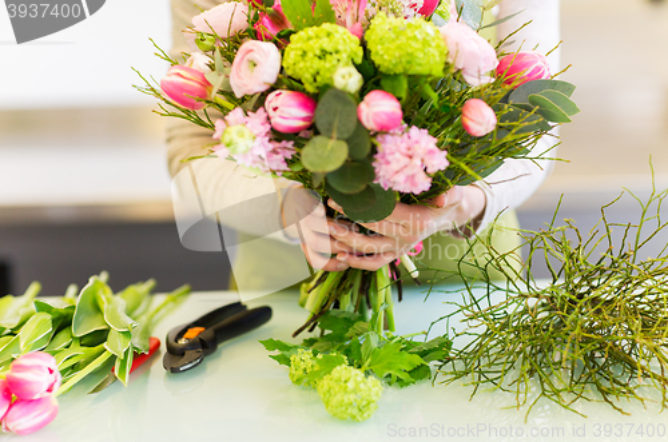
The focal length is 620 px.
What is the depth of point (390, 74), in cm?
56.1
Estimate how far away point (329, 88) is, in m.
0.544
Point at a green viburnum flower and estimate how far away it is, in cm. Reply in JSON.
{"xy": [321, 55], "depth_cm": 54.9}
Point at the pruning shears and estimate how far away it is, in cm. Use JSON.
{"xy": [210, 334], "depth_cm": 80.9}
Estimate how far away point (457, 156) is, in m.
0.656
